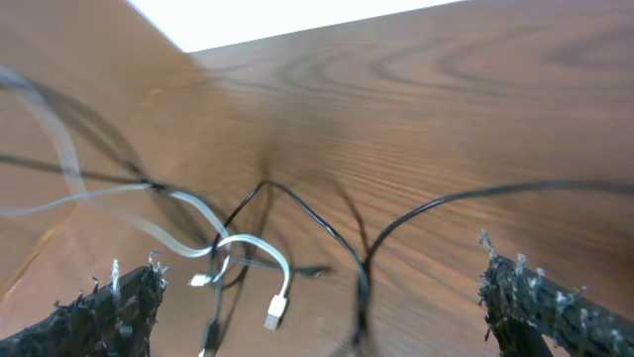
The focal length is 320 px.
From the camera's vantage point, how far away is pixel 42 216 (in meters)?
0.773

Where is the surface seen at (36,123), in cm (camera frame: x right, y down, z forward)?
(-64.1, -12.2, 73.3)

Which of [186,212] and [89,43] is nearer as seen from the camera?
[186,212]

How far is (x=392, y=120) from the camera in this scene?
0.357 metres

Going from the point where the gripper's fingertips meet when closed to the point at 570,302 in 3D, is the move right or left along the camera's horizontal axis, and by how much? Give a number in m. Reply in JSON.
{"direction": "right", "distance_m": 0.053}

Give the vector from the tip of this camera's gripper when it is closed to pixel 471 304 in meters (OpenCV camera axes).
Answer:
(0.112, 0.056, 0.133)

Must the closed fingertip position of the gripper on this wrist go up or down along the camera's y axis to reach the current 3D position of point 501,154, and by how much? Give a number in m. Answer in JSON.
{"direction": "up", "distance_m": 0.054}

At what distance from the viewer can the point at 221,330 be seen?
1.116 ft

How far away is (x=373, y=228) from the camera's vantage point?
30.1 centimetres

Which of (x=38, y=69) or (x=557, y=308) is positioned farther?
(x=38, y=69)

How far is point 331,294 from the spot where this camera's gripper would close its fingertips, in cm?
21.0

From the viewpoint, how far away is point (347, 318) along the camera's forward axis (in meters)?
0.272

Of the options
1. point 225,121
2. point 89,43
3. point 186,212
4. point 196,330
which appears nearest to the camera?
point 196,330

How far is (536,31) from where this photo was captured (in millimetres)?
312

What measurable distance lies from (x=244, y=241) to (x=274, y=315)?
107 mm

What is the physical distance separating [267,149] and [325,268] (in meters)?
0.211

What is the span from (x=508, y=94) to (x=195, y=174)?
458 mm

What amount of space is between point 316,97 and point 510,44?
239 millimetres

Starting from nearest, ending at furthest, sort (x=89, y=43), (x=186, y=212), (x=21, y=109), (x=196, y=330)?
(x=196, y=330)
(x=186, y=212)
(x=21, y=109)
(x=89, y=43)

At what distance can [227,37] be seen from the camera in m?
0.744

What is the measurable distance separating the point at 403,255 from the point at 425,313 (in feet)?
0.161

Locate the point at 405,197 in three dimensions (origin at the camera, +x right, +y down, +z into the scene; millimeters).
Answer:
(85, 20, 300)

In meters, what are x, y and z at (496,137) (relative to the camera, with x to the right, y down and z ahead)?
(0.161, -0.034, 0.281)

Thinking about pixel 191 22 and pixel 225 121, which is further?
pixel 191 22

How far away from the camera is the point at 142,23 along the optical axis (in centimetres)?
84.2

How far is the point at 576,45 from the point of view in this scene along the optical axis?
0.926 feet

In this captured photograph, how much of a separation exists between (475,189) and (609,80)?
0.435 feet
